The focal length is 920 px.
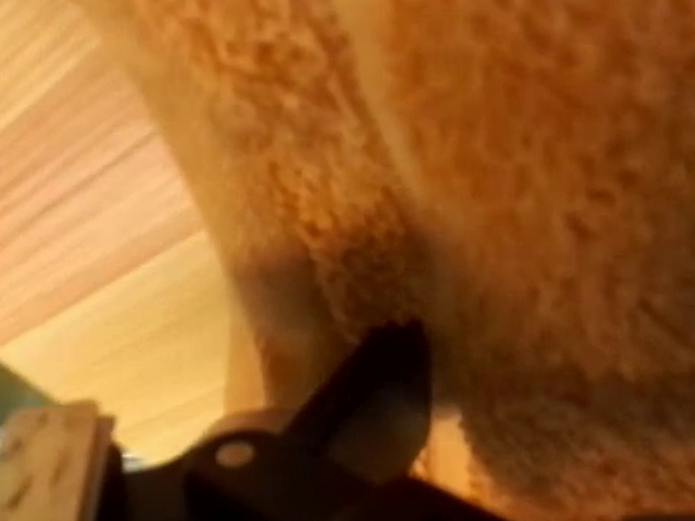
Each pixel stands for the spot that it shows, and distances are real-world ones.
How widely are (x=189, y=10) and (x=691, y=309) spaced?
7.5cm

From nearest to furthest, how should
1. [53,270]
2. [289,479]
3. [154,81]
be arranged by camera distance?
1. [289,479]
2. [154,81]
3. [53,270]

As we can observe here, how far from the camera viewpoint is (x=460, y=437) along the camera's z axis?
5.73 inches

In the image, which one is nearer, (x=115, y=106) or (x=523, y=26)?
(x=523, y=26)

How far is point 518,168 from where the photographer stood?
0.376 feet

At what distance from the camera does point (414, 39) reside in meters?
0.111

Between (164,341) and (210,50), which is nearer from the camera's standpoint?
(210,50)

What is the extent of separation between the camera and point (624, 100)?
0.104m

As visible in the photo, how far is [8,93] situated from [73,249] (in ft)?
0.104

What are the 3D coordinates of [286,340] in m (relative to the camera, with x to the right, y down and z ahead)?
(-0.009, 0.012, 0.144)

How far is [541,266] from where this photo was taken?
121 mm

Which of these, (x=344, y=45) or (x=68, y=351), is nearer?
(x=344, y=45)

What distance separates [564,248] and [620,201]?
0.034 feet

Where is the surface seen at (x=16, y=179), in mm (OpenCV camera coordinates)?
(-51, -13, 155)

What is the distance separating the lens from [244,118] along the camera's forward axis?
0.414ft

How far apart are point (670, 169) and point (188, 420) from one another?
0.391 feet

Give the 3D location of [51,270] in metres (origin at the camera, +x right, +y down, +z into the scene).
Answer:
(-0.050, 0.001, 0.170)

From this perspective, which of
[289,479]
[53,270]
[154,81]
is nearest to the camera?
[289,479]

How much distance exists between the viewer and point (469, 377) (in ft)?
0.453

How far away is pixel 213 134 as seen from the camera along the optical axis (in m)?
0.129

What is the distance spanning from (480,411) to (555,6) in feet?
0.215

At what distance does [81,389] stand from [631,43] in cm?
13.8

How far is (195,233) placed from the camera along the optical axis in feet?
0.496
